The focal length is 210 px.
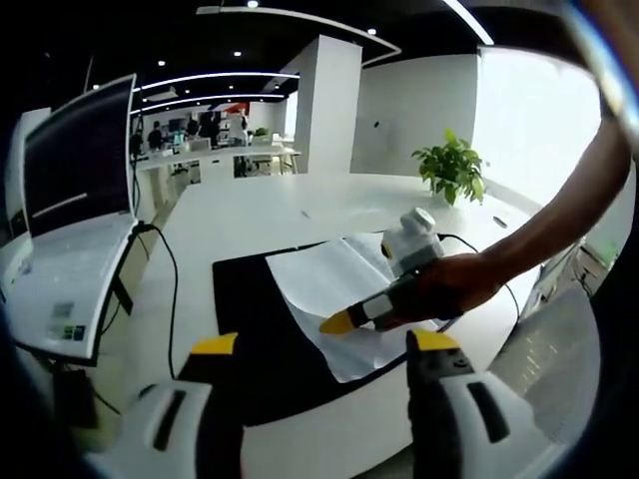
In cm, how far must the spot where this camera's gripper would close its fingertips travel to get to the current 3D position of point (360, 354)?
16.0

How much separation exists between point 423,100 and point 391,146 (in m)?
0.963

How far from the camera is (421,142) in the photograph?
2.560 meters

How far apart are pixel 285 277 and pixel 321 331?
14.3 centimetres

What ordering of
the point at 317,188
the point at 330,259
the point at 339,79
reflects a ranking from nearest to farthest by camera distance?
the point at 330,259, the point at 317,188, the point at 339,79

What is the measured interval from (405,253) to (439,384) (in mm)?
192

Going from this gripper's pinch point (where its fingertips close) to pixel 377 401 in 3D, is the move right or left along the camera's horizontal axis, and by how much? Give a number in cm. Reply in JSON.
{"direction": "right", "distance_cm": 5.9}

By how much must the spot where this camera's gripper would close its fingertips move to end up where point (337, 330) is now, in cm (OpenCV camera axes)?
(1.4, 5.5, 12.8)

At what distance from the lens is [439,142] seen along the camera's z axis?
2.313 meters

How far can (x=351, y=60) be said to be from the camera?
2262 mm

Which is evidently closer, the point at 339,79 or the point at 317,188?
the point at 317,188

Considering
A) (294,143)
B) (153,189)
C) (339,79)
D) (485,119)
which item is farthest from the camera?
(294,143)

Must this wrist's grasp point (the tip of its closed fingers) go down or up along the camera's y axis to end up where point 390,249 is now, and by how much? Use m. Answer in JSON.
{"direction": "up", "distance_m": 0.045}

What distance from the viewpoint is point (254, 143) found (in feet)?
12.445

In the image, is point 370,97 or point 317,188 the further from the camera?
point 370,97

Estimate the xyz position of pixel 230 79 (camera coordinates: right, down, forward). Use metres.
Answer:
(-2.683, -4.587, 4.292)

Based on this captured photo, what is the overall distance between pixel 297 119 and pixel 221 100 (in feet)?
14.174

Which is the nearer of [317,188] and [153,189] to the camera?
[317,188]

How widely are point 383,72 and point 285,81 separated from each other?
375.6 cm

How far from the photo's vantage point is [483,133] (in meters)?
1.749

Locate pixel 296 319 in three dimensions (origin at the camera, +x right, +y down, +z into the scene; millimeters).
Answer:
(-40, 117, 288)

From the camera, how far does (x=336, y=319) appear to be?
24.3 cm

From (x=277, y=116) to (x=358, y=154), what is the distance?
414.6 cm

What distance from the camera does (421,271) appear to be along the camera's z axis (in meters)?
0.225

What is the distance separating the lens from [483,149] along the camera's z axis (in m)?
1.815

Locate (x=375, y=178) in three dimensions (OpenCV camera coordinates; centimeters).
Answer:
(32.5, -38.0, 124.5)

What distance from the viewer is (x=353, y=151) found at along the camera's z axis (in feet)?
12.578
